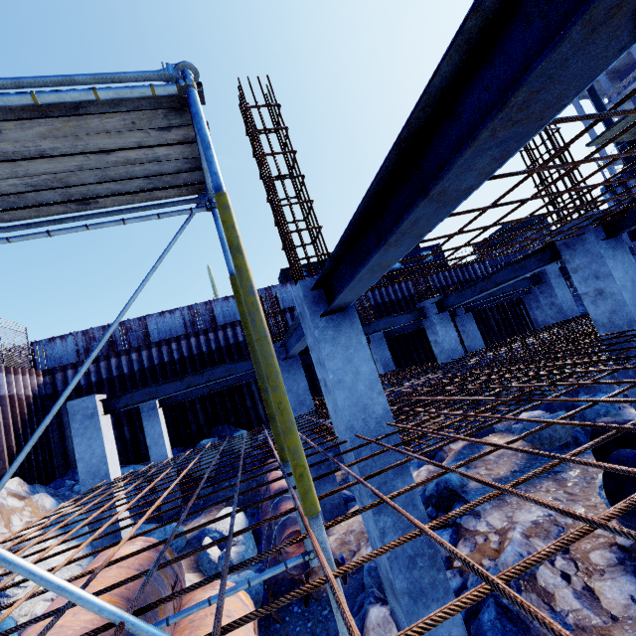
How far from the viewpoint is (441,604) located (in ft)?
11.4

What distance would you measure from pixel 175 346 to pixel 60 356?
7.13 meters

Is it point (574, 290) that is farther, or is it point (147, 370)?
point (574, 290)

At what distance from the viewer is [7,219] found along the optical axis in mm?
3088

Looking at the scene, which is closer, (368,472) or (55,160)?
(55,160)

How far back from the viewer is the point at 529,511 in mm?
5145

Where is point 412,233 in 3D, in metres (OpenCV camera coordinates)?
(0.60, -0.54, 2.02)

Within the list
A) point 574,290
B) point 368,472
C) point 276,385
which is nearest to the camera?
point 276,385

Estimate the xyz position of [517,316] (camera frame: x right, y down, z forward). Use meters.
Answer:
(17.12, -0.13, 27.33)

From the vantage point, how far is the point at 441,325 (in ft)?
32.7

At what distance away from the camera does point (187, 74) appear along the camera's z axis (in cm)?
224

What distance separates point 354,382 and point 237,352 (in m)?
15.1

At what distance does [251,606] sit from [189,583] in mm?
3652

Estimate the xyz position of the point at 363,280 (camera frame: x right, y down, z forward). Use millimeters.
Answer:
(400, -330, 2814)

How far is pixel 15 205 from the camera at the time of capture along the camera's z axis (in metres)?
2.98

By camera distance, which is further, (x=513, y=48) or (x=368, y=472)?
(x=368, y=472)

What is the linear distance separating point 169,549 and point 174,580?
442 mm

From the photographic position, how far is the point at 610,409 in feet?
23.9

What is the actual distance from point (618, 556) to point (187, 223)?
21.3ft

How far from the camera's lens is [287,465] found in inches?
125

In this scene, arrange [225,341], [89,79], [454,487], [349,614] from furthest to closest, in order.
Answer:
[225,341], [454,487], [89,79], [349,614]

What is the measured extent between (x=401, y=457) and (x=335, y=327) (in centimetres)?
173

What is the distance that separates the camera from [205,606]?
2.77 m
